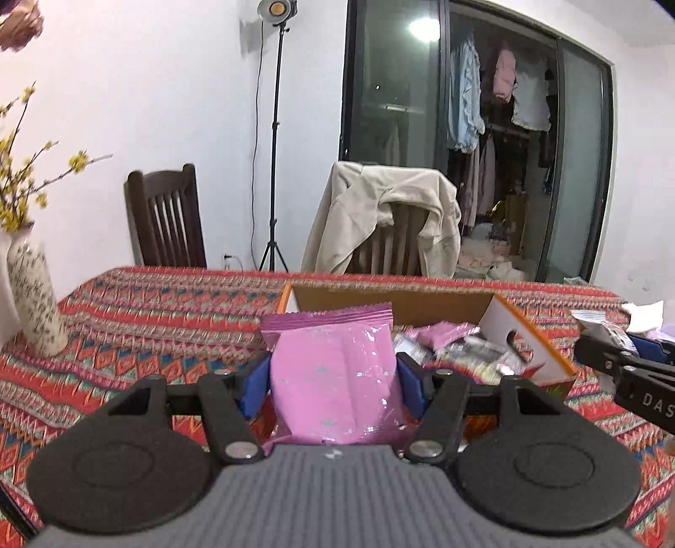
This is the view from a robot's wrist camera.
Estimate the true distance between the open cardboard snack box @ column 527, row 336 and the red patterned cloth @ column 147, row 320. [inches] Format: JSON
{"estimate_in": 22.3}
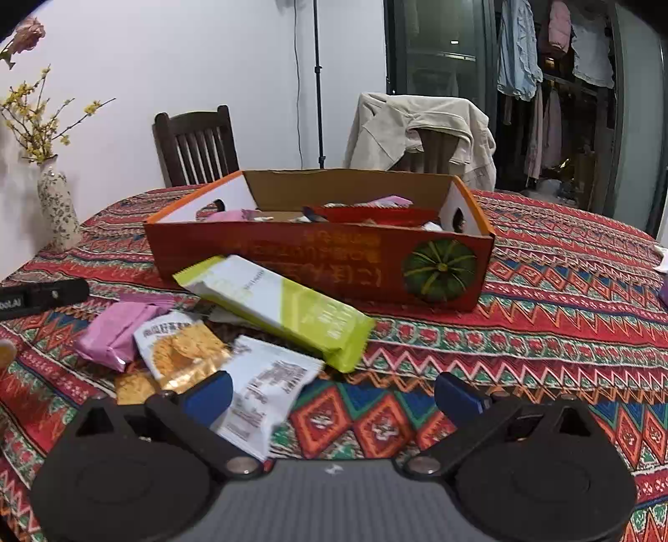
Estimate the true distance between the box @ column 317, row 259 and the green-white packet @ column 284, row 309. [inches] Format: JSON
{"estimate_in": 2.2}
